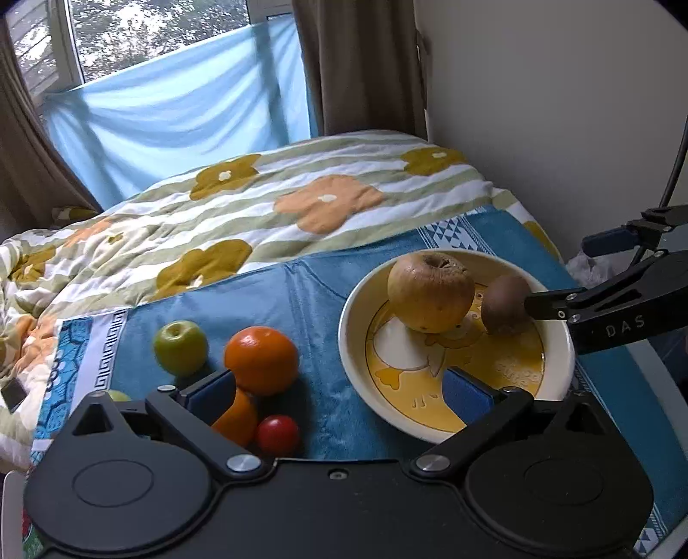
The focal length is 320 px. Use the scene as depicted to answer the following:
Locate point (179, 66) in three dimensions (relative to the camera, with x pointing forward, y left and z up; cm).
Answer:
(101.8, 70.9, 102.9)

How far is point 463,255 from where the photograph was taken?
305 millimetres

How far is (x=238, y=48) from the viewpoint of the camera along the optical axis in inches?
41.53

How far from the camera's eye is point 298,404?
248 millimetres

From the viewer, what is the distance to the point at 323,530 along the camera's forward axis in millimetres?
45

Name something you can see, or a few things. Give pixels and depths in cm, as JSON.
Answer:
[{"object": "red cherry tomato", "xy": [278, 434], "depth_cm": 20.9}, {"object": "blue cloth", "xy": [318, 310], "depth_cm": 31.9}, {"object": "wall", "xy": [559, 108], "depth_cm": 59.4}, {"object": "green apple", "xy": [181, 347], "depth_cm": 25.5}]

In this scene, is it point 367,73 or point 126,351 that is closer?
point 126,351

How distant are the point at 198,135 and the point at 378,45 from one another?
0.910m

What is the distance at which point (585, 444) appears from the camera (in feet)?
0.186

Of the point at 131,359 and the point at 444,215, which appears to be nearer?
the point at 131,359

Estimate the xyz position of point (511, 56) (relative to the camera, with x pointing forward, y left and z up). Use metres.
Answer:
(0.652, -0.521, 0.730)

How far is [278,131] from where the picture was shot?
1.390 metres

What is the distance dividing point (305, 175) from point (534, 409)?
3.214ft

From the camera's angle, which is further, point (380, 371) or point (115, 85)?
point (115, 85)

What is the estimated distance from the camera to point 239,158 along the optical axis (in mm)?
1093

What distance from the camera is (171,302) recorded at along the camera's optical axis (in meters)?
0.357

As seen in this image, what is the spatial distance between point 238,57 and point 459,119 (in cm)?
99.2

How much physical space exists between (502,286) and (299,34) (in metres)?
1.363
